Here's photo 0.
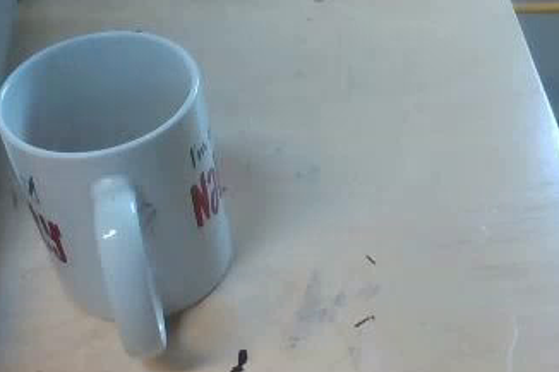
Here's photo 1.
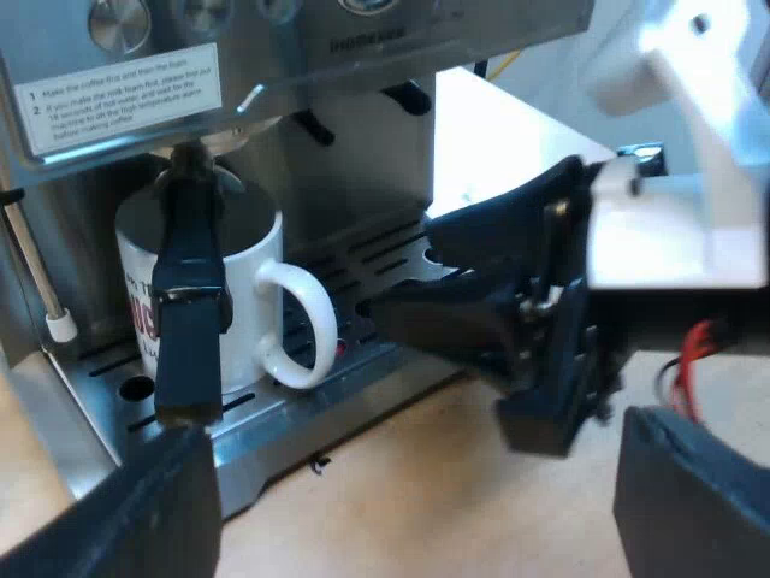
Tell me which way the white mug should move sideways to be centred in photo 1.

right

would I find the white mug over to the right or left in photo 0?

left

